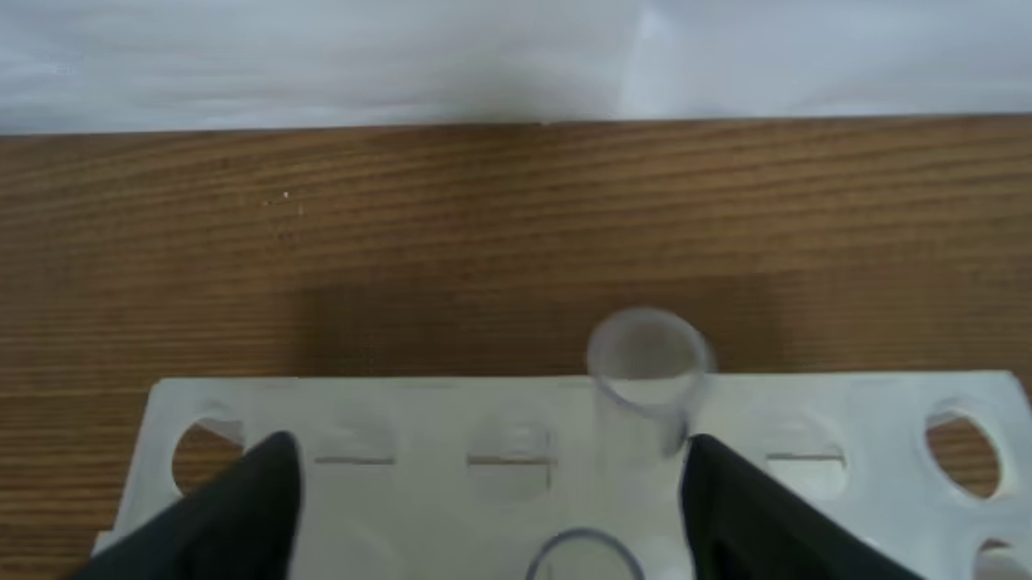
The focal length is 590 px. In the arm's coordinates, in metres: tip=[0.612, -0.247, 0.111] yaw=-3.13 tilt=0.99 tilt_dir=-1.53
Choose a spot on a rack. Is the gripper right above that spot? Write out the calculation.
Rack: pixel (392, 452)
Going straight down, the gripper lands at: (492, 486)
Error right in the image ≈ -0.019 m
Error up in the image ≈ 0.005 m
Image right, in the arm's axes = (cos(yaw), sin(yaw)) = (cos(-3.13), sin(-3.13)) = (-1.000, -0.012)
Image up, in the arm's axes = (-sin(yaw), cos(yaw)) = (0.012, -1.000)
Move = error right × image right + error up × image up = -0.019 × (-1.000, -0.012) + 0.005 × (0.012, -1.000) = (0.019, -0.005) m
Target = tip + move = (0.612, -0.247) + (0.019, -0.005) = (0.631, -0.252) m
Length of the move = √(0.019² + (-0.005)²) = 0.01965 m
Lined up (within 0.02 m)? 0.01965 < 0.02, so yes
